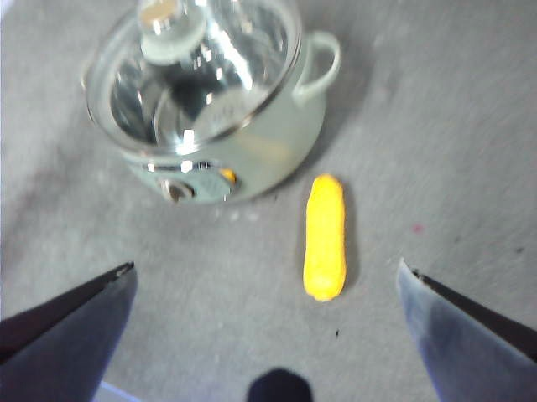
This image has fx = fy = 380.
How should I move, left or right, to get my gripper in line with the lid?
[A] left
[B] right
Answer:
[A]
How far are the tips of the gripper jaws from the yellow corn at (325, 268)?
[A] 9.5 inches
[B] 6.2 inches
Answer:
[A]
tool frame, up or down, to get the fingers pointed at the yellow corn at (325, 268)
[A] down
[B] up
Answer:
[A]
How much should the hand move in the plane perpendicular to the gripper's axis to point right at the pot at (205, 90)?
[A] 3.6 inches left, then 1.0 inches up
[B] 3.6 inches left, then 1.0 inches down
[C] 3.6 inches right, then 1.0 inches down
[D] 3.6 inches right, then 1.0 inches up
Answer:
[A]
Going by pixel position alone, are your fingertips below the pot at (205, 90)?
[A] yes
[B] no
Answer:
[A]
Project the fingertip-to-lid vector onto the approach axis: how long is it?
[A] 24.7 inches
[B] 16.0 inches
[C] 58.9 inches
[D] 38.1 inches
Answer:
[B]
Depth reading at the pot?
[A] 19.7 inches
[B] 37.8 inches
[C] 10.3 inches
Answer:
[A]
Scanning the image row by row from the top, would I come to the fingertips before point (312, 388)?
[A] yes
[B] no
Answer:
[A]
